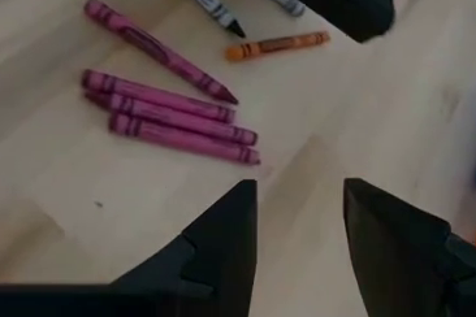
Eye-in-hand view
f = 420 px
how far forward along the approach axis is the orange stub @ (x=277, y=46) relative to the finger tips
169 millimetres.
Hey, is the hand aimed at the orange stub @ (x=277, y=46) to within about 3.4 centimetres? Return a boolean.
True
